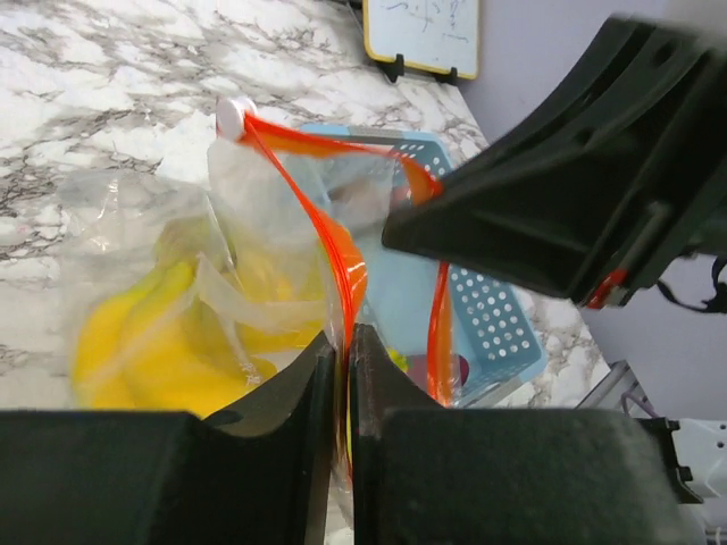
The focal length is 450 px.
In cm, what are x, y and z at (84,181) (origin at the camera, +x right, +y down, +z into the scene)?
(-22.2, -7.6, 34.6)

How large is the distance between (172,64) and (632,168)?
450 millimetres

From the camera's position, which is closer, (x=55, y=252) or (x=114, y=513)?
(x=114, y=513)

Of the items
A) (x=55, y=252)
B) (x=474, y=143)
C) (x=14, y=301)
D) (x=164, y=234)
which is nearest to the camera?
(x=14, y=301)

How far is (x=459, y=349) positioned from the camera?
0.525 metres

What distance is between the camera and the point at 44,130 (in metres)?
0.345

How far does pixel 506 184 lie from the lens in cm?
16.6

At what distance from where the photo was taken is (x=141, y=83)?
415 mm

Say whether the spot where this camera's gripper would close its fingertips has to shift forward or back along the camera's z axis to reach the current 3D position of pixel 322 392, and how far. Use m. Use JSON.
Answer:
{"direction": "back", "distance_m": 0.054}

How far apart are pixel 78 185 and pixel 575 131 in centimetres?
35.1

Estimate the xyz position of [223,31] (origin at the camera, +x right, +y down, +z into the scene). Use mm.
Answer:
(-168, -287, 512)

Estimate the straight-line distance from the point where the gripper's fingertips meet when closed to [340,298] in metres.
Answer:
0.021

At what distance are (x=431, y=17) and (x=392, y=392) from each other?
0.774 meters

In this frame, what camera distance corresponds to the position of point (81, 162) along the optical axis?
35.1 cm

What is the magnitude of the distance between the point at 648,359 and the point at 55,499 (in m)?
0.867

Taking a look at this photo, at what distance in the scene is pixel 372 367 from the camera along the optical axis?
10.2cm

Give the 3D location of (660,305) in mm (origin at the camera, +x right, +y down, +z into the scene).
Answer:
(470, 44, 708)

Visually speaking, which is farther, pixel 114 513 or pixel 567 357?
pixel 567 357

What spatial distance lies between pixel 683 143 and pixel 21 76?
0.448m

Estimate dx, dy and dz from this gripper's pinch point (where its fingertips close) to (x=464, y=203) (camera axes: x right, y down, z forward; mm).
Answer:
(44, -47, 22)

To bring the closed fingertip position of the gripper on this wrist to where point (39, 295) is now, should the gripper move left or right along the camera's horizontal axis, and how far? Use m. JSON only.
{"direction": "left", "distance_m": 0.215}

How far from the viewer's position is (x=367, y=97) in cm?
63.2

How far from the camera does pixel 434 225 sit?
0.579ft

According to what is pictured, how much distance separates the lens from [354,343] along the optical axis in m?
0.123

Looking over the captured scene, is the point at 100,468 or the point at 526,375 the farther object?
the point at 526,375

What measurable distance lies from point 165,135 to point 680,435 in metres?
0.574

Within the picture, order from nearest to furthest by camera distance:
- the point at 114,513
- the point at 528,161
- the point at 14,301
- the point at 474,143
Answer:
the point at 114,513 → the point at 528,161 → the point at 14,301 → the point at 474,143
